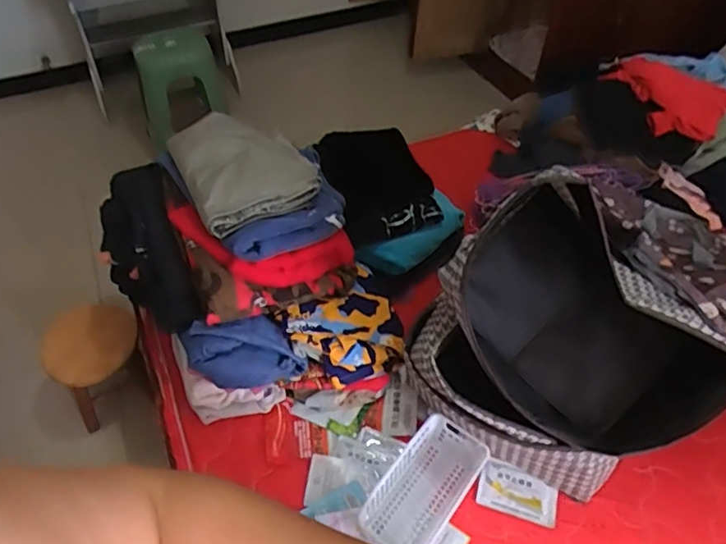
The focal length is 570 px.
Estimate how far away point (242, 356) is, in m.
1.087
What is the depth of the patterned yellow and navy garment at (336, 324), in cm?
118.2
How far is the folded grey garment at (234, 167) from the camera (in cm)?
121.9
